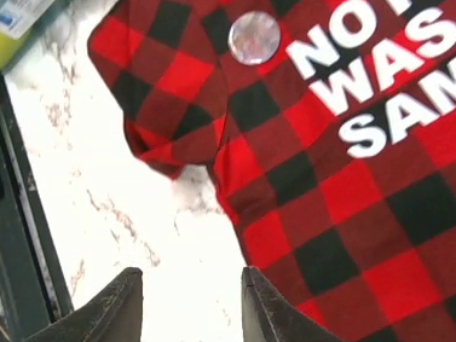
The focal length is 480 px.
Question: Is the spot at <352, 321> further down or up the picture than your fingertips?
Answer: Down.

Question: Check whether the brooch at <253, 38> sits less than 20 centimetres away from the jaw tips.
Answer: Nope.

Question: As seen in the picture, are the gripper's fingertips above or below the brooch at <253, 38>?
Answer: Below.

